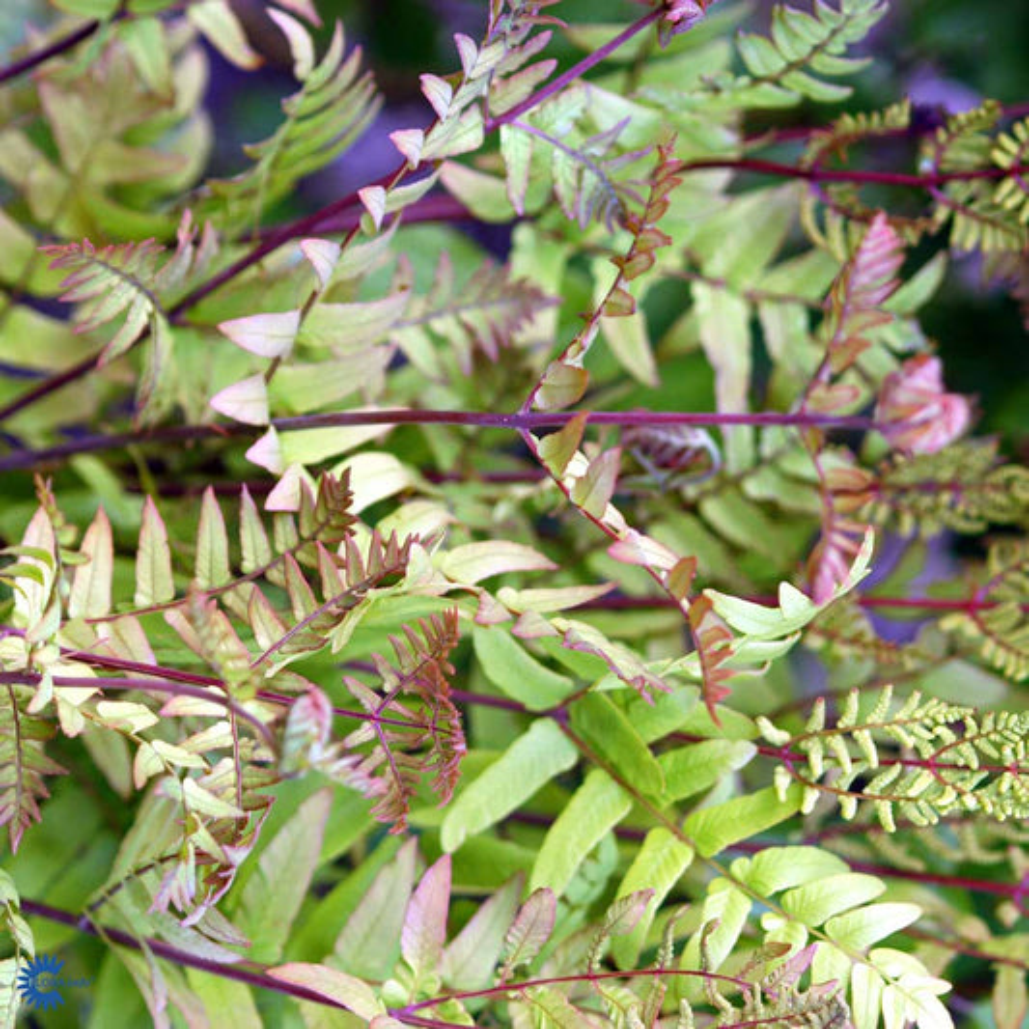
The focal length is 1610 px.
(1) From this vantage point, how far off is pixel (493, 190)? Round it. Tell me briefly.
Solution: Maybe 55 cm.
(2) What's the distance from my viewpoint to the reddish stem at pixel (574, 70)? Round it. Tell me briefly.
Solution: Maybe 44 cm.
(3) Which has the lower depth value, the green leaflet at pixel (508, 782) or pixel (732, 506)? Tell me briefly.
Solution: Looks like the green leaflet at pixel (508, 782).
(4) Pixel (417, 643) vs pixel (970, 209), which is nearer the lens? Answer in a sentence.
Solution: The closer one is pixel (417, 643).
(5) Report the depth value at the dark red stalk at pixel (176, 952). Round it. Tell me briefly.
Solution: About 48 cm.
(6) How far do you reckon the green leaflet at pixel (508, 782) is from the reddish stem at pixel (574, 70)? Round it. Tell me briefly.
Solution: Roughly 21 cm in a straight line.
